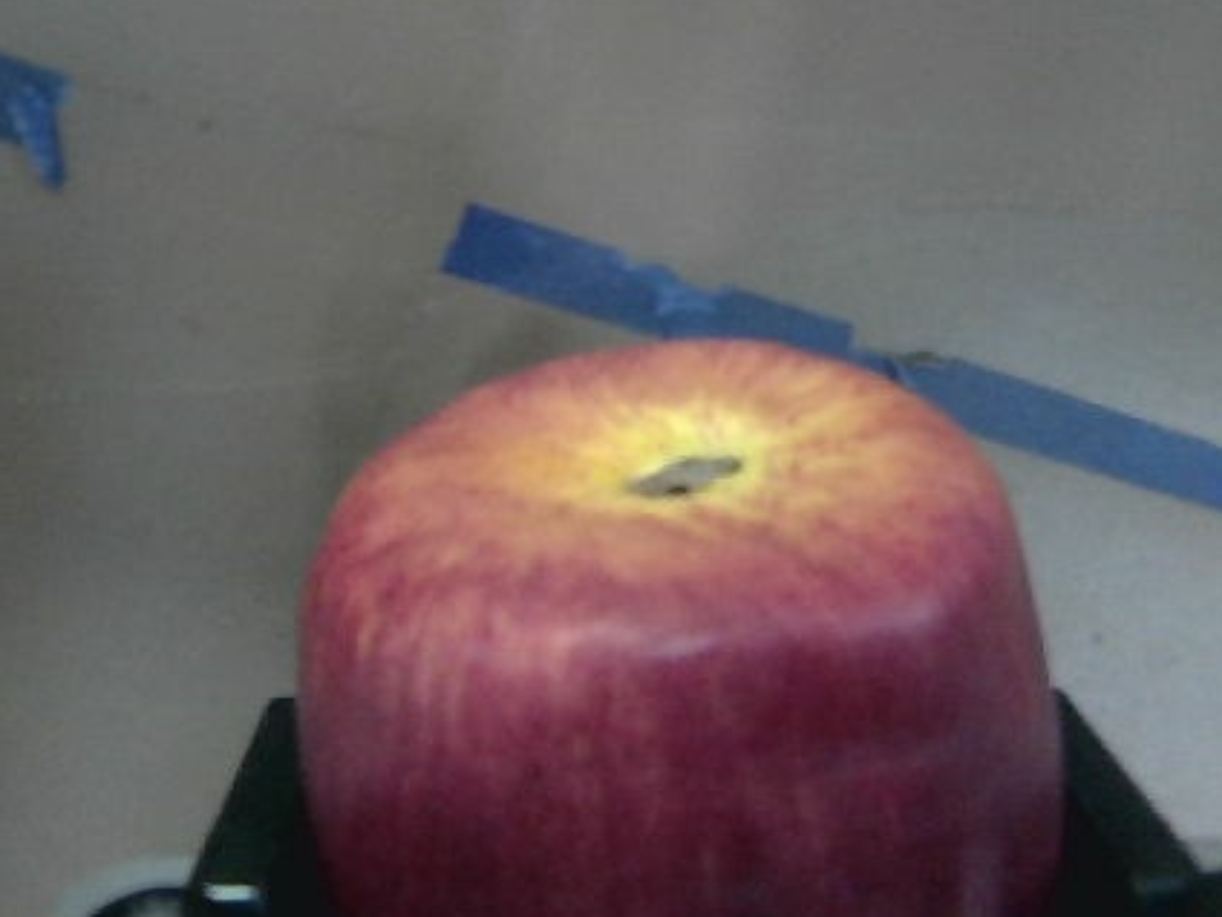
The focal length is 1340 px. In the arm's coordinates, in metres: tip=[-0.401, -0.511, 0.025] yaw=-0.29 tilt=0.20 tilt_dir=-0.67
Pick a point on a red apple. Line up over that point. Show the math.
Red apple: pixel (672, 670)
Where the gripper would land: (659, 744)
Gap right in the picture ≈ -0.003 m
Gap up in the picture ≈ 0.019 m
Picture right, in the arm's axes = (cos(yaw), sin(yaw)) = (cos(-0.29), sin(-0.29)) = (0.958, -0.286)
Picture up, in the arm's axes = (-sin(yaw), cos(yaw)) = (0.286, 0.958)
Move = gap right * picture right + gap up * picture up = -0.003 * (0.958, -0.286) + 0.019 * (0.286, 0.958) = (0.003, 0.019) m
New position = tip + move = (-0.401, -0.511) + (0.003, 0.019) = (-0.398, -0.492) m
Length of the move = sqrt(0.003^2 + 0.019^2) = 0.019 m
Lined up before the move (within 0.02 m)? 0.019 < 0.02, so yes
